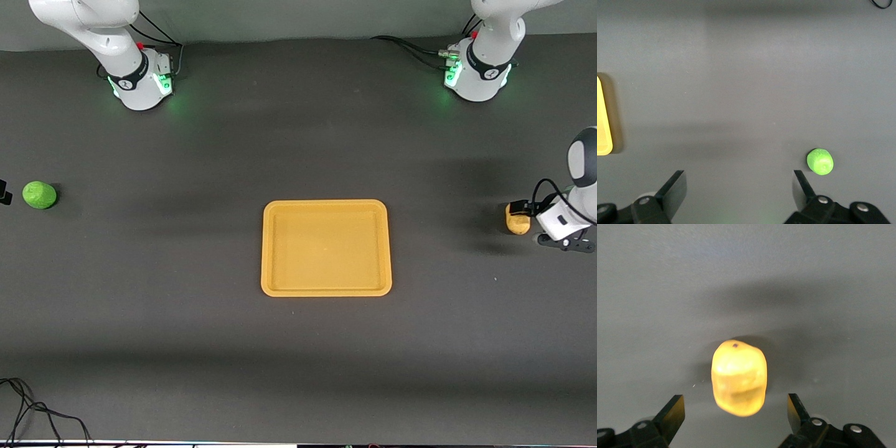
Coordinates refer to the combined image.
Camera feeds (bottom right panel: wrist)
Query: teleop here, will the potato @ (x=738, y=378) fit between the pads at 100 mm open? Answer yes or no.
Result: Yes
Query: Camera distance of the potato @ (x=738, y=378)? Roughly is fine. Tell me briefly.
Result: About 180 mm from the camera.
